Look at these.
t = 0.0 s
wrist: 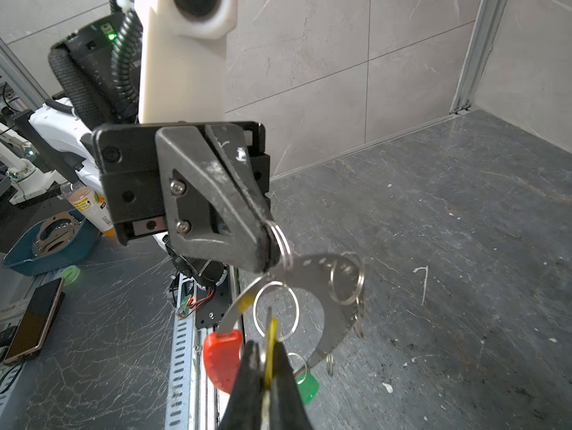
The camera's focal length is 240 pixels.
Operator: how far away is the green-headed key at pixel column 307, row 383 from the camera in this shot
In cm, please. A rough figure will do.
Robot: 7 cm.
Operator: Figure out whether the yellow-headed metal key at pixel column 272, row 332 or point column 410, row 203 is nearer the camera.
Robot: The yellow-headed metal key at pixel column 272, row 332.
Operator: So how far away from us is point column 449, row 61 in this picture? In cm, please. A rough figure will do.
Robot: 68 cm.
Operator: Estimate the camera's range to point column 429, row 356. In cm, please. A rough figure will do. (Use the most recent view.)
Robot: 35 cm.
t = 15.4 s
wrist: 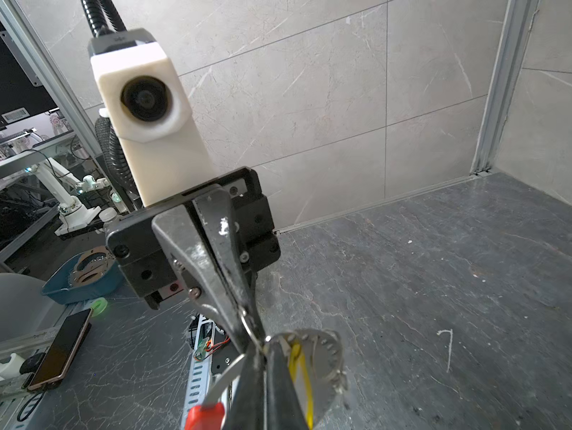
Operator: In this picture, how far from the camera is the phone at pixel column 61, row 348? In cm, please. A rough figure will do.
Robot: 52 cm.
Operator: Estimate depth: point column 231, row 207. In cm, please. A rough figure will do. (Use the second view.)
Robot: 13 cm.
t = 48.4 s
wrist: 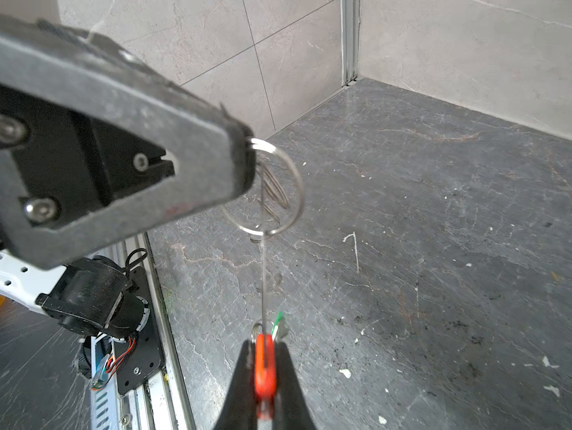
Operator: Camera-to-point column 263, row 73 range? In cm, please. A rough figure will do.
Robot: 63 cm.
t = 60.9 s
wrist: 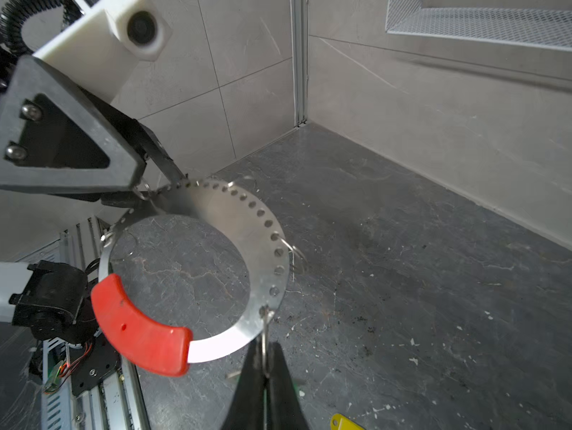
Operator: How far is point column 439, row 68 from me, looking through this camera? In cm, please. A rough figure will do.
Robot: 52 cm.
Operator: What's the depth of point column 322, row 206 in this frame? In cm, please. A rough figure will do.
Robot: 58 cm.
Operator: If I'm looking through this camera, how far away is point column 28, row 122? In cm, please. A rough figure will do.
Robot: 11 cm.
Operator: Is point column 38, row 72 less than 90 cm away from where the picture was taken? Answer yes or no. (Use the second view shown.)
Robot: Yes.
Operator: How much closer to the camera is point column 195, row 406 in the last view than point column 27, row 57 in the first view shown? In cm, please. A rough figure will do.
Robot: 10 cm.
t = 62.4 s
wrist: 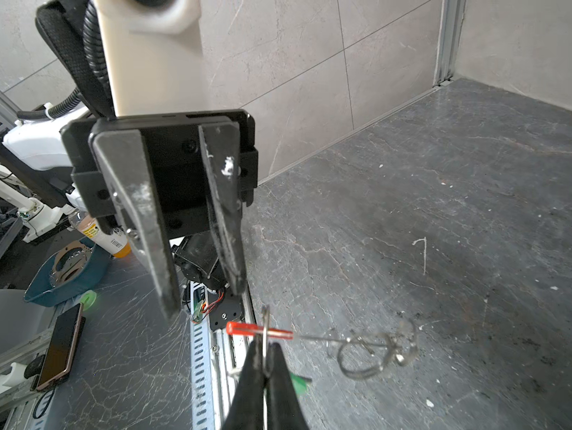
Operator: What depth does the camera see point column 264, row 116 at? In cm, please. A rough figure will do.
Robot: 67 cm.
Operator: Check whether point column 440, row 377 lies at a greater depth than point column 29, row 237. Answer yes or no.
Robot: No.
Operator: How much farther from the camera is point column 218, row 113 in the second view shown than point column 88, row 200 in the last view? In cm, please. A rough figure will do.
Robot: 47 cm.
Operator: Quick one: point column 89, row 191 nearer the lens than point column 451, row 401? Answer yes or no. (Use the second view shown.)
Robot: No.
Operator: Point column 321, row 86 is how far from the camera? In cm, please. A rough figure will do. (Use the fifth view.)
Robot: 67 cm.
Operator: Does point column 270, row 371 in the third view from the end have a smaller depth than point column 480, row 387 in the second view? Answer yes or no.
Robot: Yes.
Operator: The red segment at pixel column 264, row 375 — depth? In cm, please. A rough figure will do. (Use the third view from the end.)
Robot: 7 cm.
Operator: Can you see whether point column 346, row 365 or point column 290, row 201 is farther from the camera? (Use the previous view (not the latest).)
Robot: Point column 290, row 201.
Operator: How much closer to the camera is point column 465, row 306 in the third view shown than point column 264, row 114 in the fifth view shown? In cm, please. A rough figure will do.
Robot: 34 cm.
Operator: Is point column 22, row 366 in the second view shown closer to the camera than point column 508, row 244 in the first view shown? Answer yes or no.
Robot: No.
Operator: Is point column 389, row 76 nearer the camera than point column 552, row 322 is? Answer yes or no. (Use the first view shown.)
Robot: No.
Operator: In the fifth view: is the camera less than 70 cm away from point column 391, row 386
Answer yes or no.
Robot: Yes.
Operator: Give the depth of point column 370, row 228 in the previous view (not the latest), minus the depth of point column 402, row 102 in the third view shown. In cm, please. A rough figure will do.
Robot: -8 cm.
